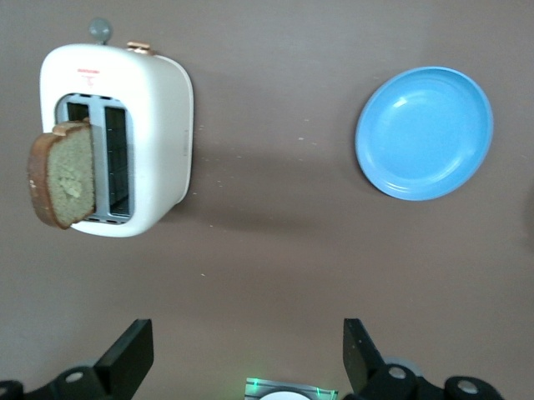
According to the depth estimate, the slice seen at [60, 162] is 320 mm from the camera.
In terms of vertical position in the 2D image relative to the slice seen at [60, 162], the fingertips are further down.
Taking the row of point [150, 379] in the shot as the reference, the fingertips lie above it.
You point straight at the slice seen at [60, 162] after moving 199 mm left and 89 mm up.
